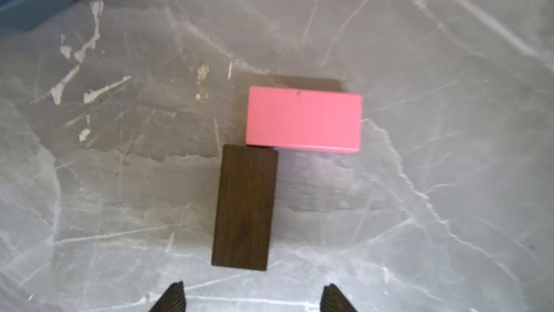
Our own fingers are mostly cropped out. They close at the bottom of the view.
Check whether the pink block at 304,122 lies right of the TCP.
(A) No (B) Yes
B
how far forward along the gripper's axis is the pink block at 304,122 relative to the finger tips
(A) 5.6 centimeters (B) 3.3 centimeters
A
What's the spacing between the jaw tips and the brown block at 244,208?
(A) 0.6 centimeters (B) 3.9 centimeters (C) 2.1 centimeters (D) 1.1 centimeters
B
